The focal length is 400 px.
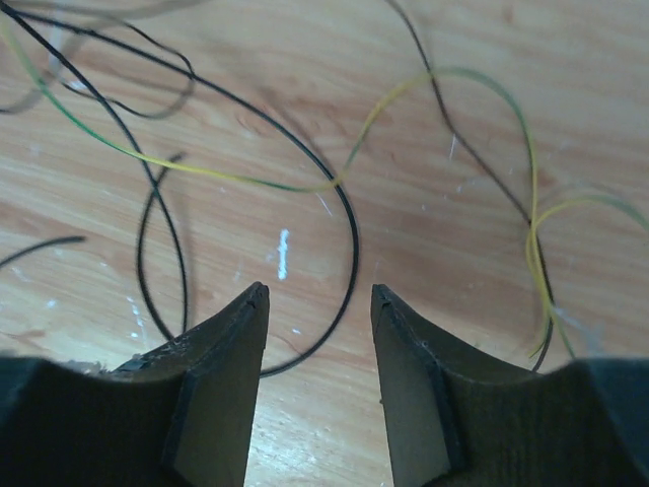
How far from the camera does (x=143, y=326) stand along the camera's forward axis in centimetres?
21.9

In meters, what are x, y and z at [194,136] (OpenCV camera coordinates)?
(-0.070, -0.058, 0.217)

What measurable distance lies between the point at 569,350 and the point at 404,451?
0.142 m

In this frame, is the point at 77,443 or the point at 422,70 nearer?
the point at 77,443

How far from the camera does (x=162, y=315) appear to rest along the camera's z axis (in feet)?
0.712

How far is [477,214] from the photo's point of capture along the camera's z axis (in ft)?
0.643

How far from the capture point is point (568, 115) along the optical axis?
0.627 feet

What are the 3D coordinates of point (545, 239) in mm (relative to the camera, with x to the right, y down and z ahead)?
(109, -1, 191)

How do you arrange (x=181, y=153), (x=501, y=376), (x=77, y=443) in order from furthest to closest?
(x=181, y=153) → (x=501, y=376) → (x=77, y=443)

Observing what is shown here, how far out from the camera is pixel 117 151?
0.223m

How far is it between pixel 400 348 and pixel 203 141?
16.9cm

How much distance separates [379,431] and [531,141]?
6.46 inches

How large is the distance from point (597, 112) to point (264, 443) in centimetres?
23.7

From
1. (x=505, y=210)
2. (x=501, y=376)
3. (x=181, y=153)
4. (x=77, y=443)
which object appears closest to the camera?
(x=77, y=443)

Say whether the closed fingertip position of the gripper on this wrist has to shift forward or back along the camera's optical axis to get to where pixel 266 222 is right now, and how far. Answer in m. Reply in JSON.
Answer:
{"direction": "forward", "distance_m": 0.061}

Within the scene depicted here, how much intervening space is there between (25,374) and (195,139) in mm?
200

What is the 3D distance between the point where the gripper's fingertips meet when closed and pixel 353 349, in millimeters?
69

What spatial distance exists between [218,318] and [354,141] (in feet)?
0.428

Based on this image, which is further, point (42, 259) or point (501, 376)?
point (42, 259)

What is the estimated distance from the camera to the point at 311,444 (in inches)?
8.05

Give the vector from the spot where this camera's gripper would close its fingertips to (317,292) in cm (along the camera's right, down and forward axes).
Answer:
(0.4, 0.7, 5.7)

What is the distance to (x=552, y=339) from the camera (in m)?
0.190

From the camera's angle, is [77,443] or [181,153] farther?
[181,153]

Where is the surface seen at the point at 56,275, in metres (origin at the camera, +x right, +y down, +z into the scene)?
(-0.154, 0.020, 0.227)

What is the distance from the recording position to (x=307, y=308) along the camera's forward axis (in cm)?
20.6

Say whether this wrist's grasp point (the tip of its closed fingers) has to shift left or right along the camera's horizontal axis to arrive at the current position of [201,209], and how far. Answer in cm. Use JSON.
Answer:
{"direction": "left", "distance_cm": 5.9}

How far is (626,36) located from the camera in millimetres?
188
